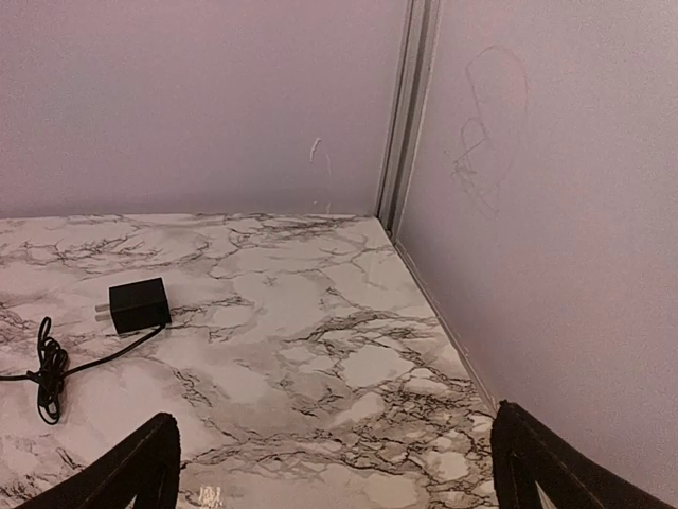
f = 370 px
How far forward, along the gripper's axis, is the black adapter located at 140,306 from the tips of the jaws? Report lengths in mm. Something like 153 mm.
Is the black adapter located at 140,306 on the left or right of the gripper as seen in the photo? For the black adapter located at 140,306, it's left.
